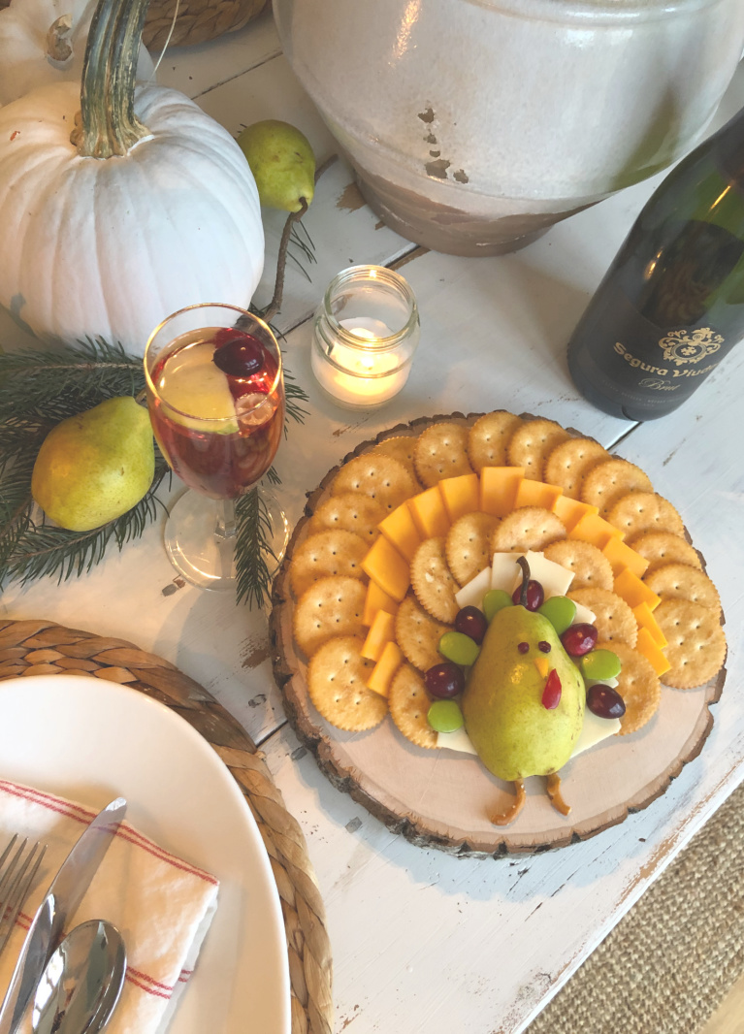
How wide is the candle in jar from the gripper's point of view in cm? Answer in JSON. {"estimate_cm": 5.7}
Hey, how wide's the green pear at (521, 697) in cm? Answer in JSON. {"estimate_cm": 5.8}
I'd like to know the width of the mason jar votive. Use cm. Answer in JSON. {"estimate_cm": 6.2}
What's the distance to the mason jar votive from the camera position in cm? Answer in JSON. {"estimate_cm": 56.4}
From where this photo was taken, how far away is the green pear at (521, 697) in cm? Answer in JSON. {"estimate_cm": 45.4}
